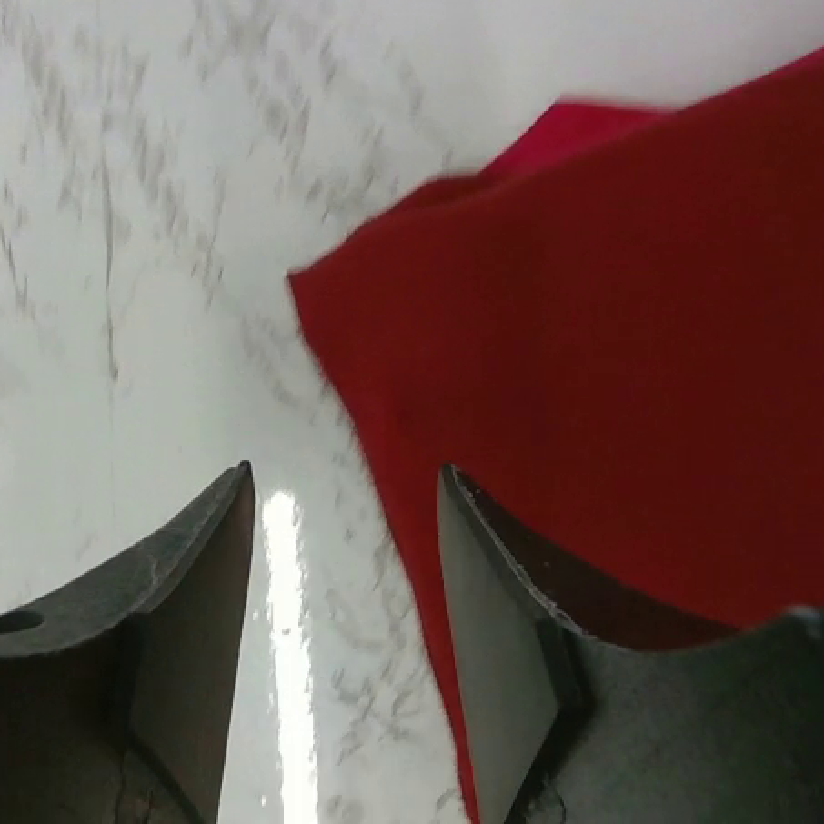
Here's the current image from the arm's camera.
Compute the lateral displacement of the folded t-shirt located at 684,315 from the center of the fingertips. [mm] right 95 mm
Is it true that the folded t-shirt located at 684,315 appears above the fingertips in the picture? yes
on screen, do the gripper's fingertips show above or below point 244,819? above
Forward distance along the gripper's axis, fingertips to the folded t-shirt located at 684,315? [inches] 2.5 in
